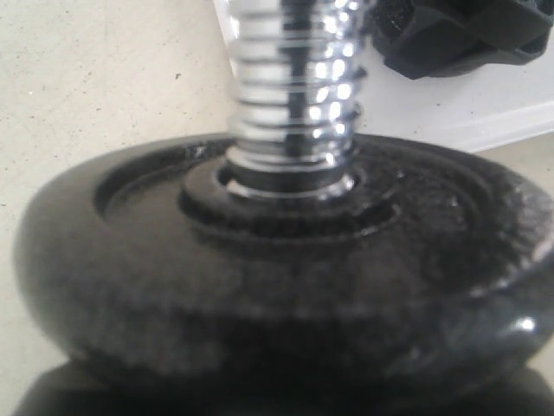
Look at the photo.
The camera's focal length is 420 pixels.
I want to know how far the surface at x=89, y=35 is from the camera. Give it in inches. Reply in plain English. From where the picture was taken, the surface at x=89, y=35 is about 9.7 inches away.
Camera-to-surface at x=215, y=32 range, in inches? Reply in plain English. The picture puts the surface at x=215, y=32 at a depth of 9.9 inches.
Estimate the camera's range to the surface at x=56, y=146. Give it in inches. Reply in plain English. The surface at x=56, y=146 is at a depth of 9.1 inches.
please estimate depth for the surface at x=17, y=107
Give it in inches. Reply in plain English. In this image, the depth of the surface at x=17, y=107 is roughly 9.2 inches.
If I'm looking through this camera, how far away is the surface at x=34, y=153, in inches? Reply in plain English. From the lens, the surface at x=34, y=153 is about 9.1 inches away.
quick q: the surface at x=132, y=28 under 23 inches from the cam? yep
depth of the surface at x=115, y=105
Give it in inches. Reply in plain English. The picture puts the surface at x=115, y=105 at a depth of 9.4 inches.
